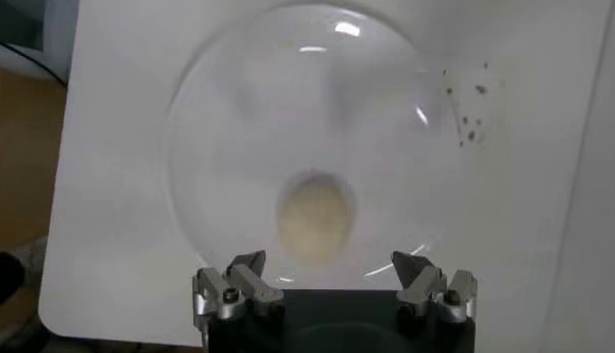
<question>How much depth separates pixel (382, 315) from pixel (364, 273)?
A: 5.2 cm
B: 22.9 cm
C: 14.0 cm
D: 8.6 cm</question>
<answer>B: 22.9 cm</answer>
